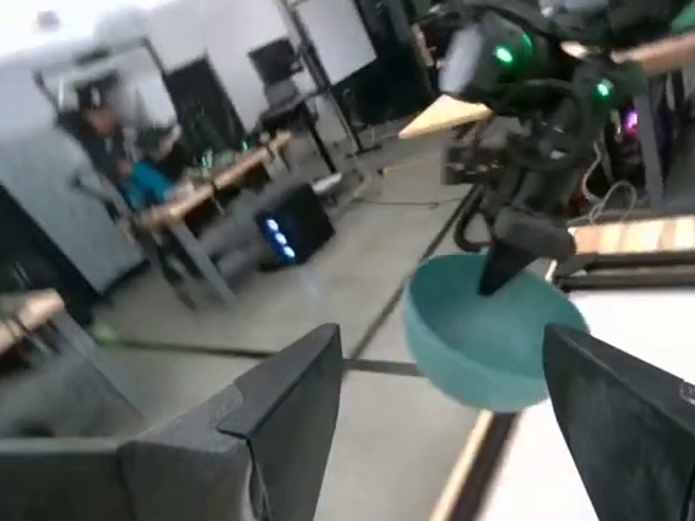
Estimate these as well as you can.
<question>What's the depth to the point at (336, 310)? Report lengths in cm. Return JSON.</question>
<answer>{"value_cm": 285}</answer>
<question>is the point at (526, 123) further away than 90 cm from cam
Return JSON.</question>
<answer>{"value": false}</answer>
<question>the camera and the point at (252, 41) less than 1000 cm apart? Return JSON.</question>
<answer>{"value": true}</answer>
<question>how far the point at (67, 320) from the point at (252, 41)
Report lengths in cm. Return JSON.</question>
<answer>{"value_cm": 295}</answer>
